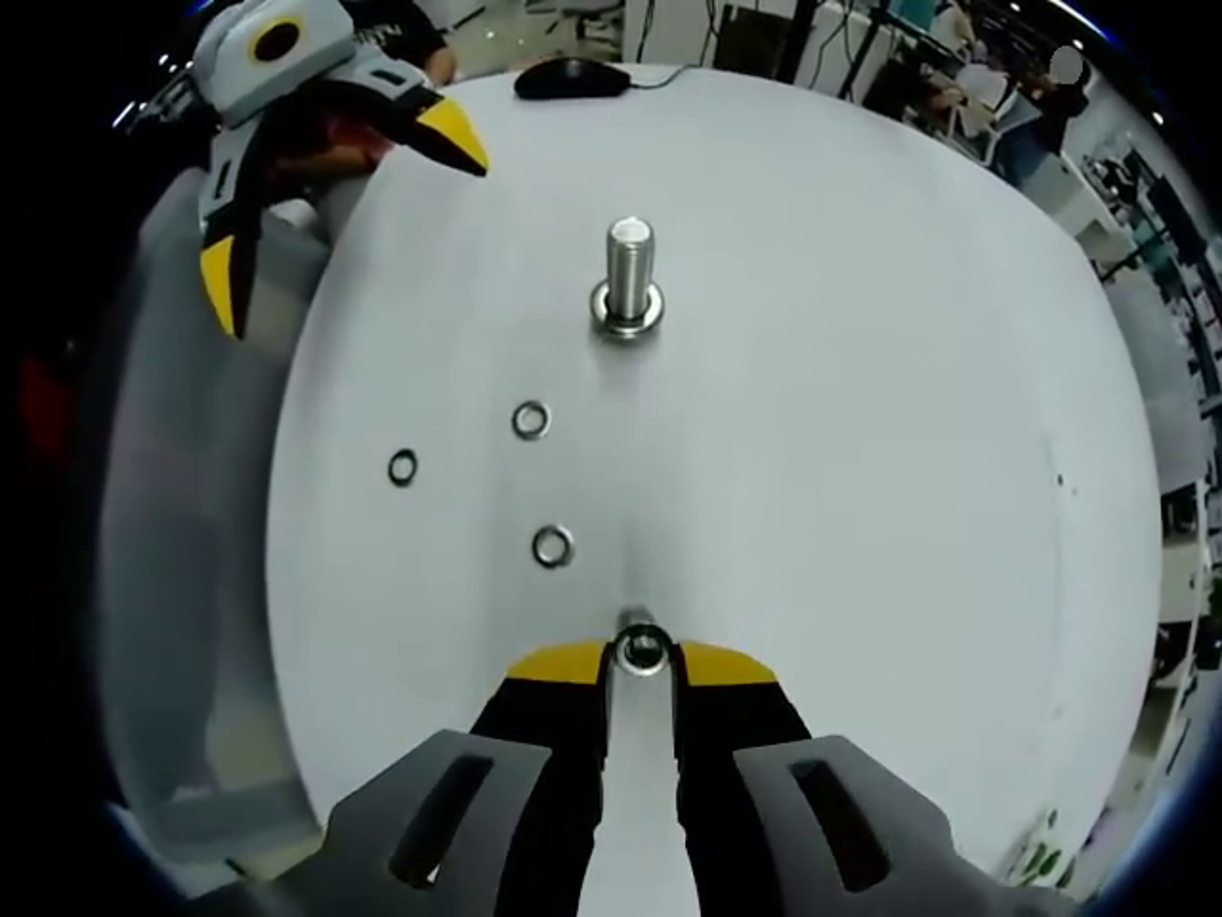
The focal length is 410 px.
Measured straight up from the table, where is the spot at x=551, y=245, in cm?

0.0

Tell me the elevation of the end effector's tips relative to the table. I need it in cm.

4.2

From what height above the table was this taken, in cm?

17.8

